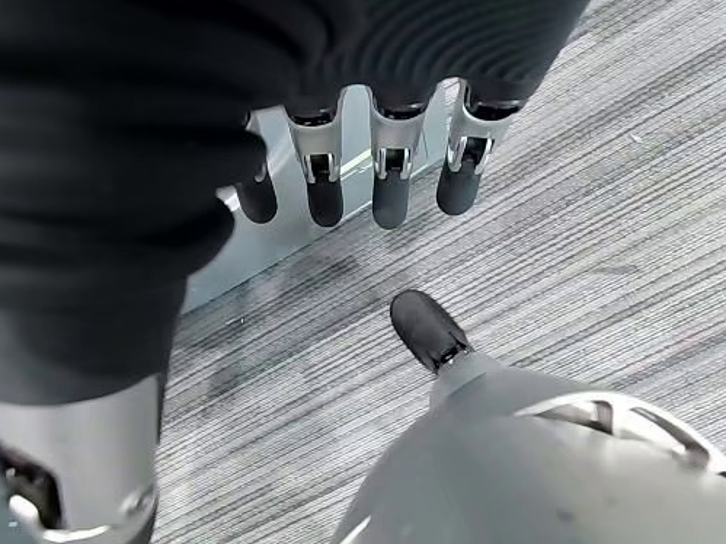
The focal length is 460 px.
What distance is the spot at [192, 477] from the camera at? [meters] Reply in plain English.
Somewhere near 0.579 meters.
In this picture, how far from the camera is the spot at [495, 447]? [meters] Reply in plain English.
Estimated at 0.154 meters.
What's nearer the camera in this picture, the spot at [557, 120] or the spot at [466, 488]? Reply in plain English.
That's the spot at [466, 488].
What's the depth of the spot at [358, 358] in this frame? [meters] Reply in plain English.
It's 0.562 meters away.
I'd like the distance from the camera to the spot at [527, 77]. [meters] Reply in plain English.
Roughly 0.097 meters from the viewpoint.
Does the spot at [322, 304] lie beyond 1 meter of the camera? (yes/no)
No.
